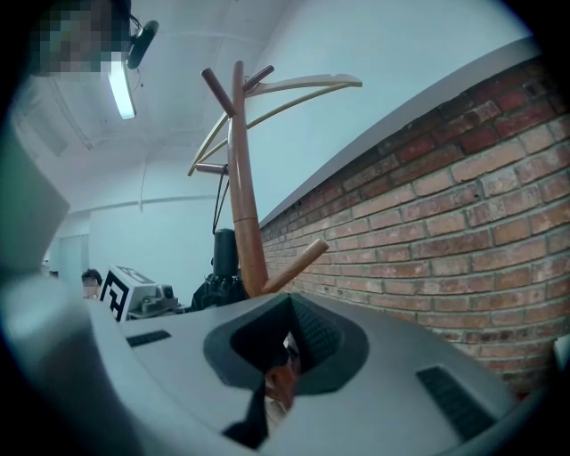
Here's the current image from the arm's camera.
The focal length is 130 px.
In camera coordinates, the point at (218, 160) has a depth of 2.017m.
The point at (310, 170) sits 0.497m from the camera.
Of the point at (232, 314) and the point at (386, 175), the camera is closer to the point at (232, 314).
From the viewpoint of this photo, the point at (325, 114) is 0.387m away.
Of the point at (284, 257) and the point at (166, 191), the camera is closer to the point at (284, 257).
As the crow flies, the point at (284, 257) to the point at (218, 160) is 2.036m.
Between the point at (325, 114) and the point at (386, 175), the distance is 0.301m.
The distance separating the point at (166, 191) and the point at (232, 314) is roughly 2.357m.
